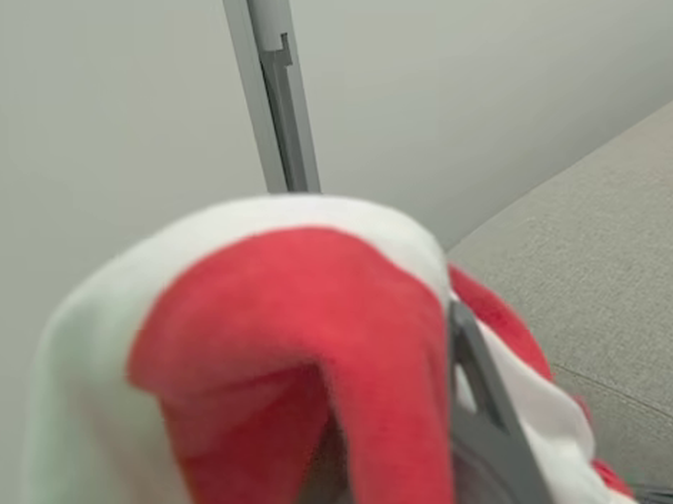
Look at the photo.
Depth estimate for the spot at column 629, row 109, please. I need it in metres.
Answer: Approximately 1.293 metres.
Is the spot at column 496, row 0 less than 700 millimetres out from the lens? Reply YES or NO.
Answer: NO.
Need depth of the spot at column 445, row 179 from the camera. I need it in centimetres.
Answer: Approximately 99.2 centimetres.
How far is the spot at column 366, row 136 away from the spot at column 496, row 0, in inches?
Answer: Approximately 11.1 inches.
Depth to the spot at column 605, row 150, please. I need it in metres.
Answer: Approximately 0.742 metres.
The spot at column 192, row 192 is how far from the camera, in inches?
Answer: Approximately 28.7 inches.
